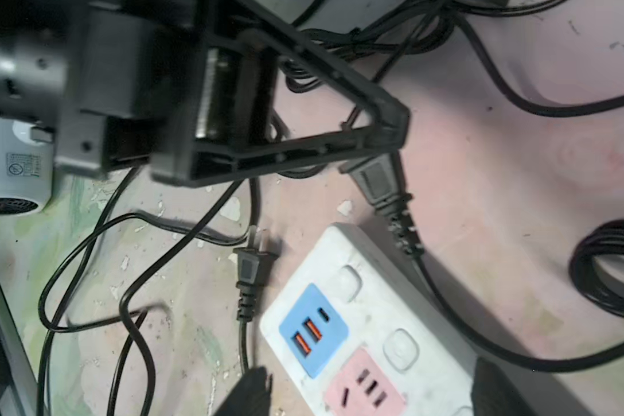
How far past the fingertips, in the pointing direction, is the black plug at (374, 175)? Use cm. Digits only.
7.2
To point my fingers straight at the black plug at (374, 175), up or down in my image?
up
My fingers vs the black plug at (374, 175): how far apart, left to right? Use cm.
right: 0.5
